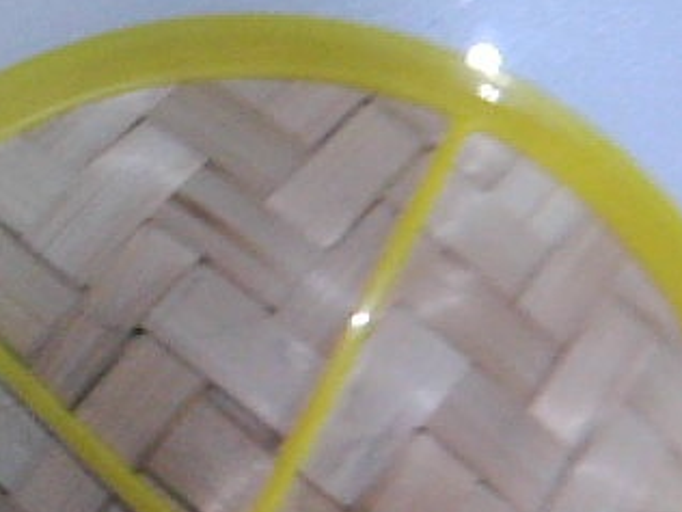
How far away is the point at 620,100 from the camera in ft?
1.093

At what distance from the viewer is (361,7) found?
1.114 feet

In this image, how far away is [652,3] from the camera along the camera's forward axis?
340 millimetres

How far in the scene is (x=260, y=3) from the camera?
33.9 centimetres

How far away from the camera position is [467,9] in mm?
340

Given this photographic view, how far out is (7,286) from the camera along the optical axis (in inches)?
9.17
